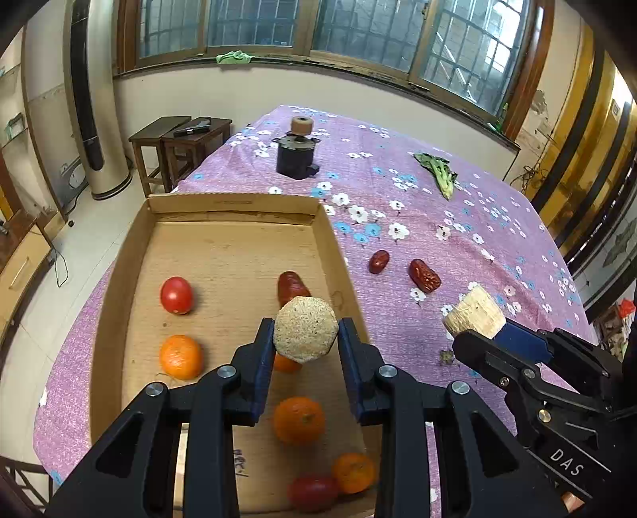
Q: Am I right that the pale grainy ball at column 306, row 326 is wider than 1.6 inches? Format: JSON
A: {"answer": false}
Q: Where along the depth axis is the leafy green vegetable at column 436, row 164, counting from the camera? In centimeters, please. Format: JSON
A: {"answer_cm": 48.0}
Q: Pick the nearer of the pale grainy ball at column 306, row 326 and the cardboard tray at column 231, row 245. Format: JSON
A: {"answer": "pale grainy ball"}
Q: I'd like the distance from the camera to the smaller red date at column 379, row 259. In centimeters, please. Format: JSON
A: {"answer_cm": 26.0}
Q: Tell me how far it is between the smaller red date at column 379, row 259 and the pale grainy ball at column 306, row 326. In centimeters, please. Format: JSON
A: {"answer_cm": 17.5}
